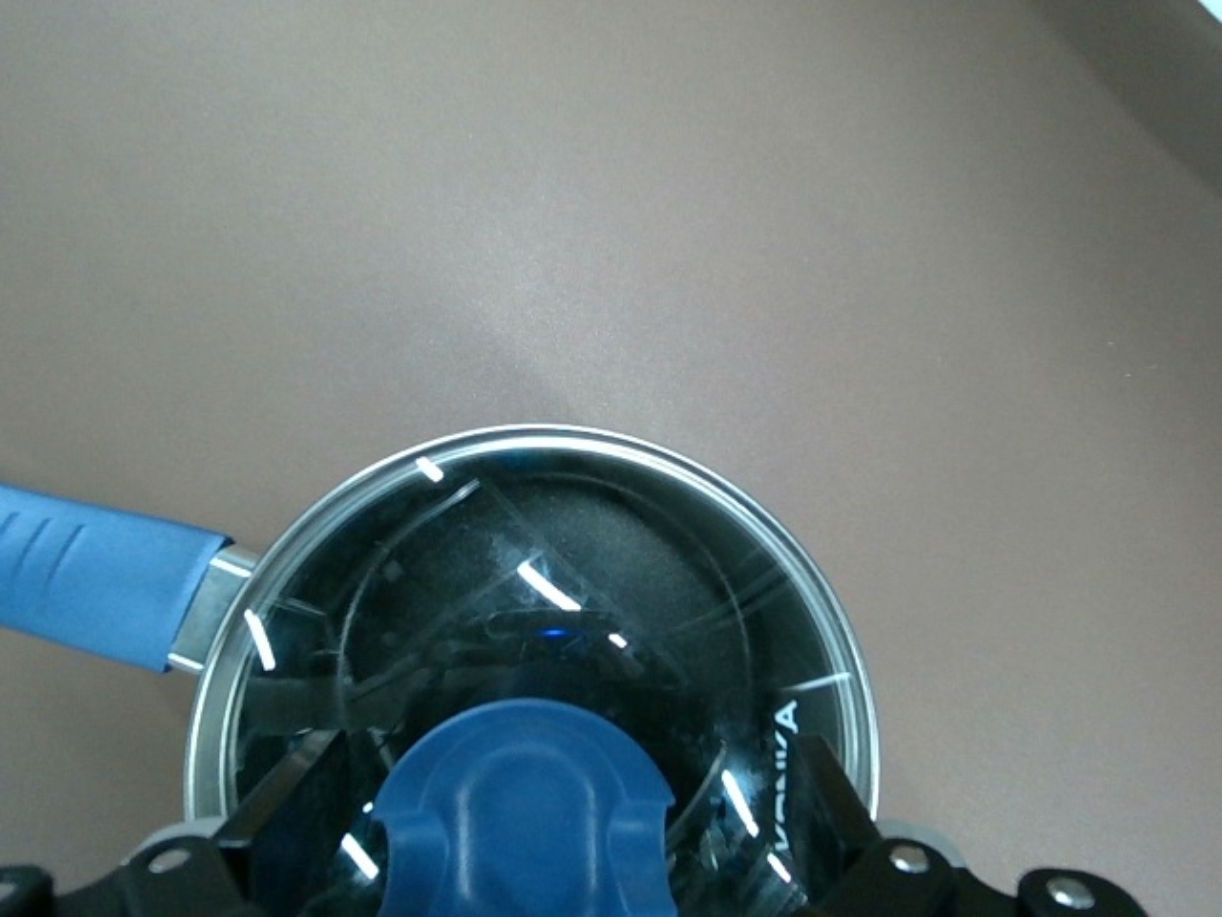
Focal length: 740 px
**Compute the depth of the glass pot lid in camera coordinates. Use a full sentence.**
As far as I can tell, the glass pot lid is 21.9 centimeters from the camera.

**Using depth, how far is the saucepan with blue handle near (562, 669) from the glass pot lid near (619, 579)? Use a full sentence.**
The saucepan with blue handle near (562, 669) and the glass pot lid near (619, 579) sit about 3.1 centimeters from each other.

